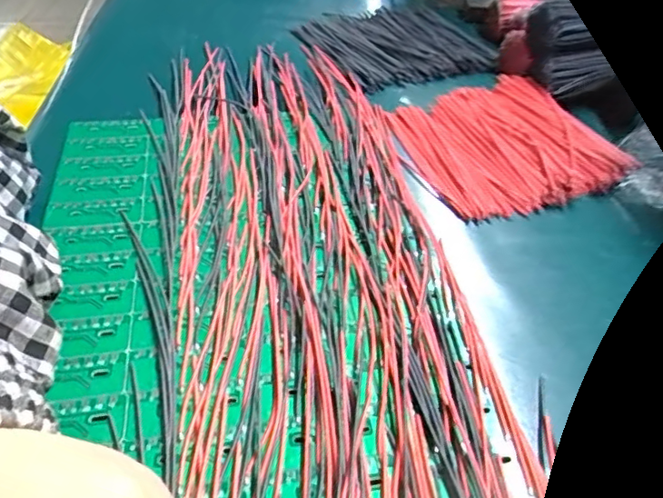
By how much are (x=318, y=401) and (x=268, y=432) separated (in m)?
0.022

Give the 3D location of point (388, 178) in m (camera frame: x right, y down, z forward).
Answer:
(0.033, -0.040, 0.311)

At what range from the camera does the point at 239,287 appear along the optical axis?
25.0cm

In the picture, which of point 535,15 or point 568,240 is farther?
point 535,15

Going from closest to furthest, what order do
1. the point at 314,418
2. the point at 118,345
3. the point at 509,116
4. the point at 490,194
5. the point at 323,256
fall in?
the point at 314,418 → the point at 118,345 → the point at 323,256 → the point at 490,194 → the point at 509,116

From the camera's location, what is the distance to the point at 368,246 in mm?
270

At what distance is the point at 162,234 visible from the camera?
27.3cm

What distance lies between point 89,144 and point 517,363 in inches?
10.53

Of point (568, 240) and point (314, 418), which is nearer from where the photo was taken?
point (314, 418)

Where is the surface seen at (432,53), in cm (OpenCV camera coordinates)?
(7.8, -15.1, 41.8)

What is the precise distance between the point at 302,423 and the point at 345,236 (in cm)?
10.2

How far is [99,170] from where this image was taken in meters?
0.308

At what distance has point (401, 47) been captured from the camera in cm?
42.9

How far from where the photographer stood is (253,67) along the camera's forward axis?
1.354 feet

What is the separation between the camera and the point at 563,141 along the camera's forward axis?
33.3 cm

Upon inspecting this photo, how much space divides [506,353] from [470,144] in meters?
0.150

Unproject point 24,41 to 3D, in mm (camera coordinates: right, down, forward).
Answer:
(-502, -340, 889)

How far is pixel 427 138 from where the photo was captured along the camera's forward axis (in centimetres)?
34.6

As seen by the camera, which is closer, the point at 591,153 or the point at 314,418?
the point at 314,418

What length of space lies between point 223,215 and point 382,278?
0.092 metres

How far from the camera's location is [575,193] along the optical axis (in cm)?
30.9

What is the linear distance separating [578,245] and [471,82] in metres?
0.166

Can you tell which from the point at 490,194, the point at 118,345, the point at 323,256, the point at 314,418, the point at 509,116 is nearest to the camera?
the point at 314,418
